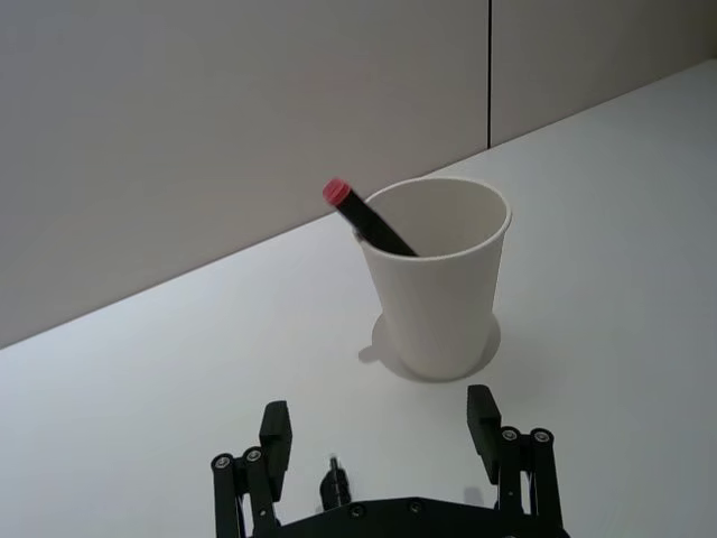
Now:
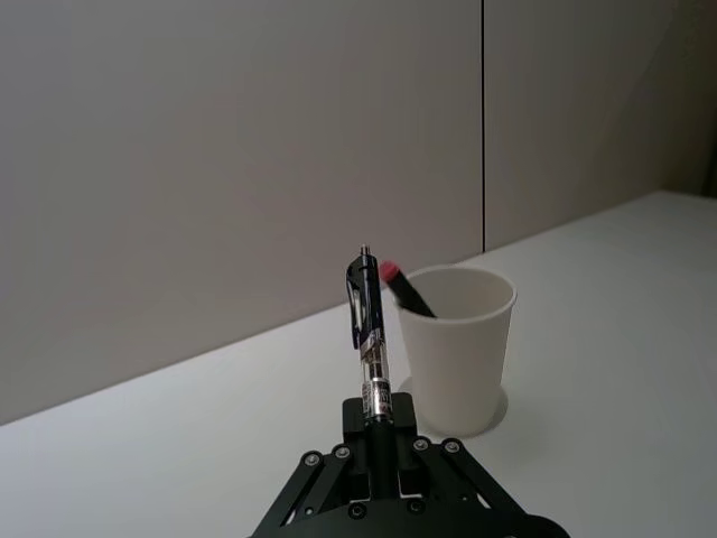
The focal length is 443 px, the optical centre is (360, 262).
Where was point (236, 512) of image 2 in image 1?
[190, 473]
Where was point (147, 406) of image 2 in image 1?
[104, 349]
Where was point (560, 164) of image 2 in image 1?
[584, 34]
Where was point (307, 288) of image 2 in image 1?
[280, 204]
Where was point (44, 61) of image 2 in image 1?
out of view
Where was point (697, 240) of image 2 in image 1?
out of view
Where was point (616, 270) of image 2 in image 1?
[642, 165]
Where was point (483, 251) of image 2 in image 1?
[488, 147]
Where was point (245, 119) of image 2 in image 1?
out of view
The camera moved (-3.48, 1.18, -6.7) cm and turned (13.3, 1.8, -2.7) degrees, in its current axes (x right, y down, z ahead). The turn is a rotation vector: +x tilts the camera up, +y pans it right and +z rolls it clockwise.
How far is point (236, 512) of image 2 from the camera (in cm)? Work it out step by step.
Same point in image 1: (190, 473)
Lens distortion: small
Without the rotation = (190, 473) rotated by (-13.3, -1.8, 2.7) degrees = (131, 611)
Shift in x = 131 - 236 = -105 px
Pixels from centre = 131 - 360 = -229 px
Depth = (focal length * move right - pixels from centre * move ahead) / shift = (443 * (-3.48) - (-229) * (-6.7)) / (-105) = (-1541.64 - 1534.3) / (-105) = -3075.94 / (-105) = 29.3 cm
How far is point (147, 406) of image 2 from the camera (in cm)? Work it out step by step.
Same point in image 1: (104, 349)
Lens distortion: small
Without the rotation = (104, 349) rotated by (-13.3, -1.8, 2.7) degrees = (58, 452)
Shift in x = 58 - 147 = -89 px
Pixels from centre = 58 - 360 = -302 px
Depth = (focal length * move right - pixels from centre * move ahead) / shift = (443 * (-3.48) - (-302) * (-6.7)) / (-89) = (-1541.64 - 2023.4) / (-89) = -3565.04 / (-89) = 40.1 cm
